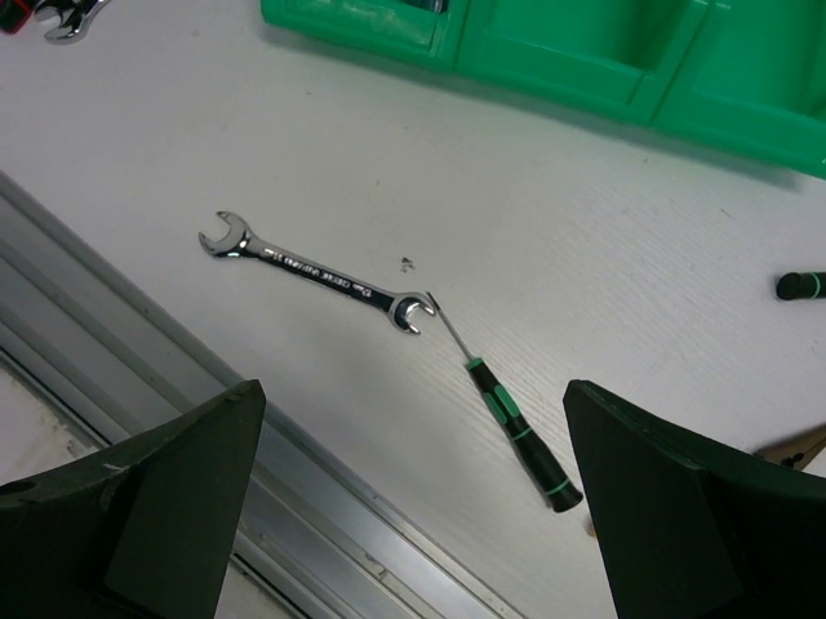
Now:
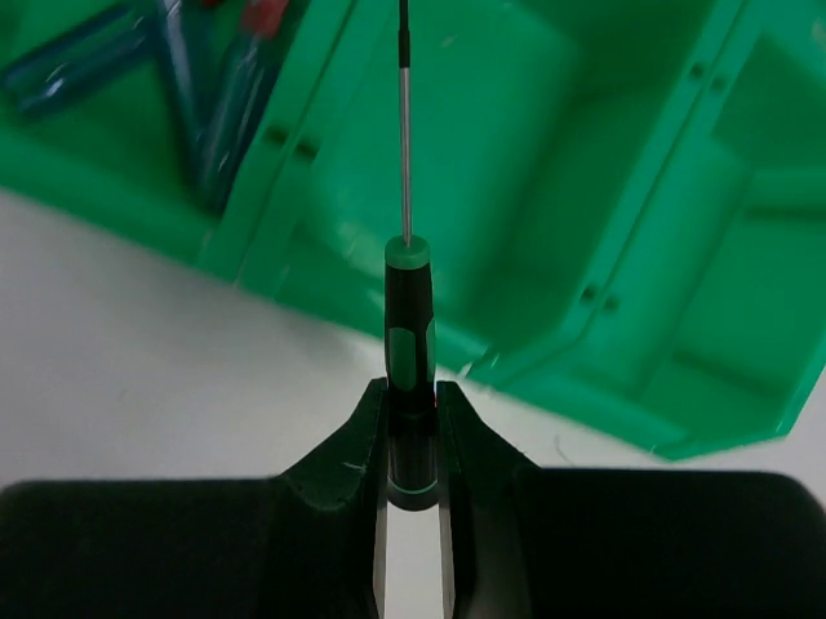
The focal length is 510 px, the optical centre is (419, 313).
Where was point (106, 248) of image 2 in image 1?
[355, 101]
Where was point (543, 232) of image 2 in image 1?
[657, 17]
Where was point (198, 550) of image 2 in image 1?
on the gripper
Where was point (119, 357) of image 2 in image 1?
[366, 172]
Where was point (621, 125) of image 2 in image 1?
out of view
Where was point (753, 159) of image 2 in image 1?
out of view
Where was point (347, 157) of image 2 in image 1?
[503, 23]
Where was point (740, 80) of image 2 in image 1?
out of view
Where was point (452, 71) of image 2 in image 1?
out of view
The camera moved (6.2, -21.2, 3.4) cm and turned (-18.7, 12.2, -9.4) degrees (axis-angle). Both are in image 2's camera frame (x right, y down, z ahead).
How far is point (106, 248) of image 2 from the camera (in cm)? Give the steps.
Same point in image 1: (355, 101)
Lens distortion: small
Corrected for the turn = (355, 101) rotated by (18.7, -12.2, 9.4) degrees = (273, -175)
Parallax in y = -175 - 248 = -423 px
Pixels from centre = -175 - 313 = -488 px
Depth = (focal length × move down - pixels from centre × move ahead) / parallax = (510 × (-21.2) - (-488) × 3.4) / (-423) = (-10812 - (-1659.2)) / (-423) = -9152.8 / (-423) = 21.6 cm
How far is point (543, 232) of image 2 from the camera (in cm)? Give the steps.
Same point in image 1: (657, 17)
Lens distortion: small
Corrected for the turn = (657, 17) rotated by (18.7, -12.2, 9.4) degrees = (646, -172)
Parallax in y = -172 - 232 = -404 px
Pixels from centre = -172 - 313 = -485 px
Depth = (focal length × move down - pixels from centre × move ahead) / parallax = (510 × (-21.2) - (-485) × 3.4) / (-404) = (-10812 - (-1649)) / (-404) = -9163 / (-404) = 22.7 cm
